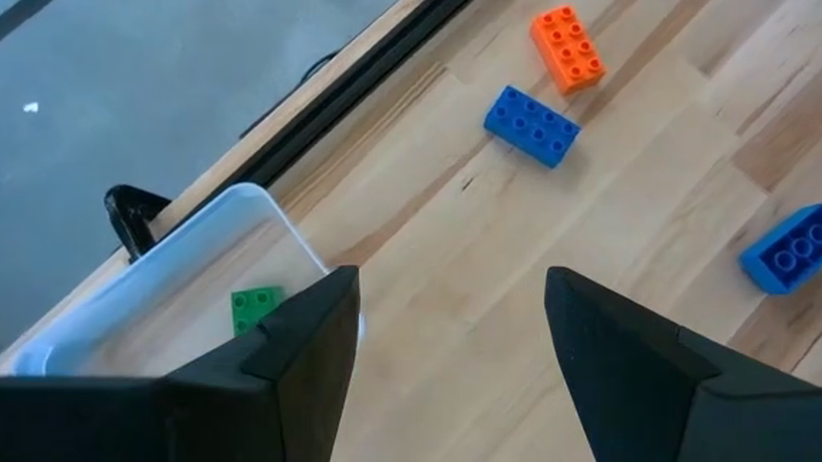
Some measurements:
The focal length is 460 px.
If the blue block located at [791, 254] is tapped gently on its left side as the camera sees it, so it shifts a bit, are the green block located at [259, 300] and the blue block located at [791, 254] closer together or further apart afterwards? further apart
To narrow the gap between the green block located at [259, 300] and the blue block located at [791, 254] by nudging only the blue block located at [791, 254], which side of the blue block located at [791, 254] do you touch, left or right, in the camera's view? right
